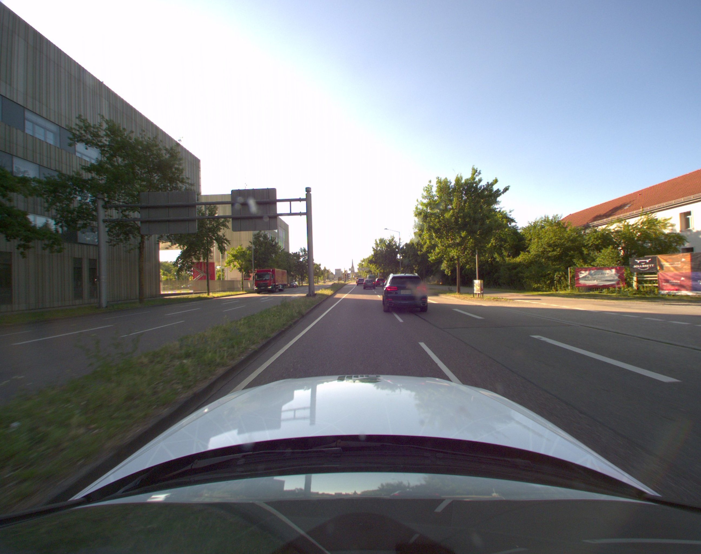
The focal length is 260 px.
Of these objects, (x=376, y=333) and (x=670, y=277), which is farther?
(x=670, y=277)

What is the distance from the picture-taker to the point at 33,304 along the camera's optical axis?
19835mm

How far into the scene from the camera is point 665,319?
8531mm

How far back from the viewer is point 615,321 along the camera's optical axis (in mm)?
8528

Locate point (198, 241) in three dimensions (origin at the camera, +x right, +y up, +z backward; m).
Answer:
(-17.96, 3.86, -30.04)

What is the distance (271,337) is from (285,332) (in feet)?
3.81

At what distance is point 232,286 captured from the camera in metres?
53.1

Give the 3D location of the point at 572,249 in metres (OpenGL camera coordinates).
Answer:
(19.27, 2.25, -23.25)

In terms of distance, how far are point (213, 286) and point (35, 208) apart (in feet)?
86.2

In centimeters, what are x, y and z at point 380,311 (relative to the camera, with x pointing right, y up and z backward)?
(120, -166, -1224)

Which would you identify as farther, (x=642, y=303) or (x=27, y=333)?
(x=642, y=303)

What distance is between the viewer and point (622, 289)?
59.3ft

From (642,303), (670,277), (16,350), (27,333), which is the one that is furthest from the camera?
(670,277)

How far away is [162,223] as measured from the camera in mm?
18739

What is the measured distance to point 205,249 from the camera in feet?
98.8

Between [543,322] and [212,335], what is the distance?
388 inches

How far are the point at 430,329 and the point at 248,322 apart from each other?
17.0 feet

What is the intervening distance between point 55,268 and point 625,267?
1712 inches

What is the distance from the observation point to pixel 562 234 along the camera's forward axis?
2582 centimetres

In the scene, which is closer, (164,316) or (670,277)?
(164,316)

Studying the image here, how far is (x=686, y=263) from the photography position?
15.9 m

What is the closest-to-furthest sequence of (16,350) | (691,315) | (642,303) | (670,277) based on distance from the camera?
(16,350), (691,315), (642,303), (670,277)

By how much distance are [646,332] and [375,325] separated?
23.8 ft
